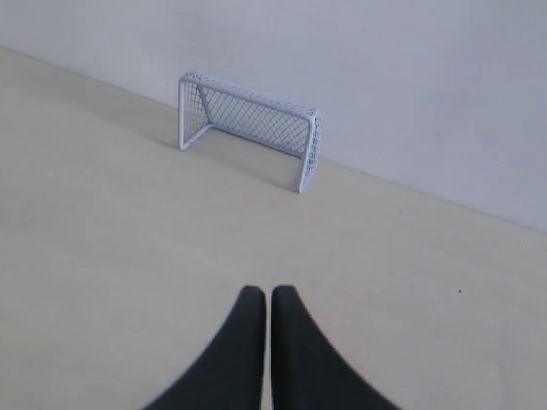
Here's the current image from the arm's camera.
Operator: How far away does the surface at [428, 63] sit from the point where this was shot? Use centimetres. Spell it out.
Robot: Fifty-eight centimetres.
Operator: What depth would a depth sensor at the camera report for the surface at [171, 54]? Use centimetres. Spell it out.
Robot: Seventy-three centimetres.
Operator: Next: depth of the surface at [65, 25] minus depth of the surface at [422, 46]. Use centimetres. Spell it out.
Robot: Twenty-one centimetres.
Operator: Depth reading at the surface at [426, 308]? Use centimetres. Spell it out.
Robot: Fifty-four centimetres.
Operator: Camera distance of the surface at [417, 157]? Use centimetres. Spell it out.
Robot: Sixty-seven centimetres.
Operator: is the camera less than 100 centimetres away from the surface at [467, 263]
True or false?
Robot: True.
